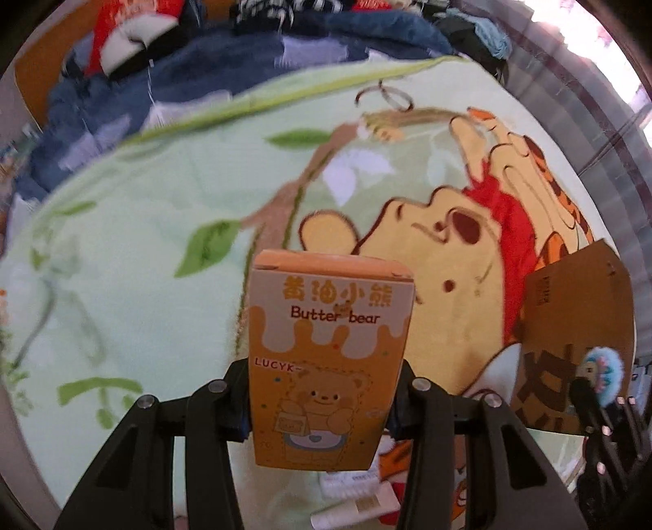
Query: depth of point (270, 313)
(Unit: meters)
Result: About 0.074 m.
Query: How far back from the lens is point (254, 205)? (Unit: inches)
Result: About 10.7 in.
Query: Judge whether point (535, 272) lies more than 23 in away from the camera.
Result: No.
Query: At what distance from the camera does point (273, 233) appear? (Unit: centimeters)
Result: About 25.8 cm.
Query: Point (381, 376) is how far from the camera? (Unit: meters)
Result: About 0.076 m.
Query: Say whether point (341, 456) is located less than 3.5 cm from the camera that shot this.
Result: No.
